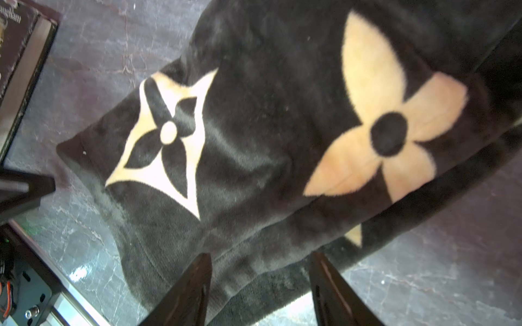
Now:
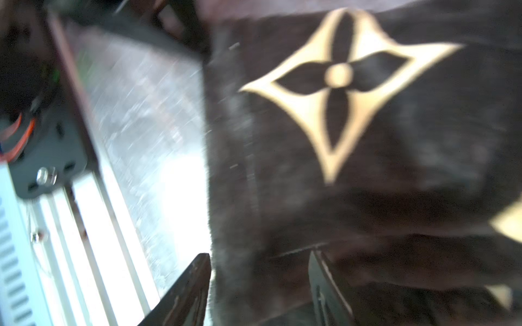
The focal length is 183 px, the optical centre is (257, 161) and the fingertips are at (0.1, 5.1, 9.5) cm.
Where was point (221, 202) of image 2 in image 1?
[132, 276]
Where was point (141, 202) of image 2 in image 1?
[97, 295]
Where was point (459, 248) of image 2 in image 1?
[295, 223]
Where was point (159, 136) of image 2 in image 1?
[87, 243]
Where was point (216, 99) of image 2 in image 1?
[98, 200]
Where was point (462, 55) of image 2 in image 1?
[220, 76]
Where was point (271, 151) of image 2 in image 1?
[146, 221]
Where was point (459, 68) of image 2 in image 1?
[226, 86]
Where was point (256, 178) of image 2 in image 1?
[144, 246]
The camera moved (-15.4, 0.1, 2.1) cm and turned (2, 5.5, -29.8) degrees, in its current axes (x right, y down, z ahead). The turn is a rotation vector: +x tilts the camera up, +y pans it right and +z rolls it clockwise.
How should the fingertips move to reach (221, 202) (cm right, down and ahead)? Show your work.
In image 1: (132, 276)
Lens distortion: small
With the camera's turn undone = (132, 276) rotated by (-2, -5.5, 29.8) degrees = (54, 204)
Shift in x = 54 − 221 = -167 px
Pixels from centre = 54 − 257 = -203 px
Depth = (focal length × move right − pixels from centre × move ahead) / shift = (183 × (-15.4) − (-203) × 2.1) / (-167) = (-2818.2 − (-426.3)) / (-167) = -2391.9 / (-167) = 14.3 cm
Right of the camera ≈ -2.8 cm
Down from the camera ≈ 3.0 cm
From the fingertips = (right, down, depth) − fingertips = (-2.8, 3.0, 14.3) − (0.1, 5.1, 9.5) = (-2.9, -2.1, 4.8) cm
If I closed now, would that point be between the fingertips? no
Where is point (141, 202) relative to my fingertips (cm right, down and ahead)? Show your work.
In image 1: (97, 295)
Lens distortion: small
With the camera's turn undone = (97, 295) rotated by (-2, -5.5, 29.8) degrees = (4, 204)
Shift in x = 4 − 141 = -137 px
Pixels from centre = 4 − 257 = -253 px
Depth = (focal length × move right − pixels from centre × move ahead) / shift = (183 × (-15.4) − (-253) × 2.1) / (-137) = (-2818.2 − (-531.3)) / (-137) = -2286.9 / (-137) = 16.7 cm
Right of the camera = (x − centre x) × depth / focal length = (141 − 257) × 16.7 / 183 = -10.6 cm
Down from the camera = (y − centre y) × depth / focal length = (202 − 161) × 16.7 / 183 = 3.7 cm
From the fingertips = (right, down, depth) − fingertips = (-10.6, 3.7, 16.7) − (0.1, 5.1, 9.5) = (-10.7, -1.4, 7.2) cm
If I closed now, would that point be between the fingertips? no
